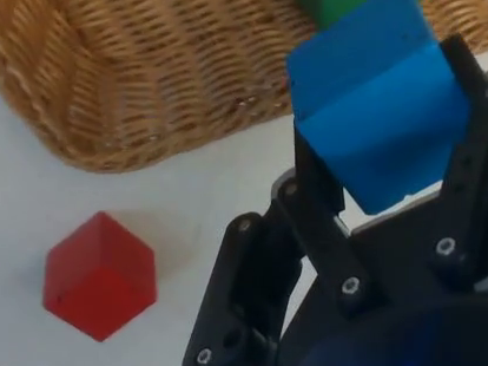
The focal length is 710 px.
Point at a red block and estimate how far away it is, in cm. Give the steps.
Pixel: (100, 276)
Edge pixels: (54, 313), (142, 244)
Span in pixels = sqrt((142 - 54)^2 + (313 - 244)^2) = 112 px
Actual span: about 7.0 cm
Distance = focal length * actual span / span in pixels = 710 * 7.0 / 112 = 44.4 cm
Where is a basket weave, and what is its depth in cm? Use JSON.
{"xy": [134, 31], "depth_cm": 37.7}
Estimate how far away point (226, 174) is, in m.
0.46
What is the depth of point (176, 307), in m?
0.52
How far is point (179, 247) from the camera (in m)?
0.49
